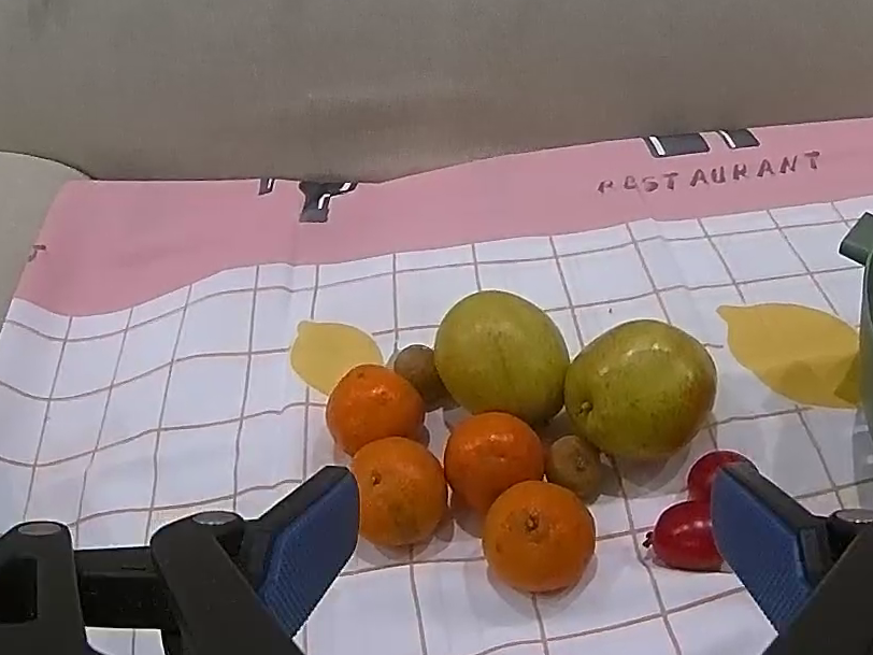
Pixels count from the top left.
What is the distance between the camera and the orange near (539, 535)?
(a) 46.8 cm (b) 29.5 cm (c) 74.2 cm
b

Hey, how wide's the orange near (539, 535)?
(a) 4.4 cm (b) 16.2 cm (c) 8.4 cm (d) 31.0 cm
a

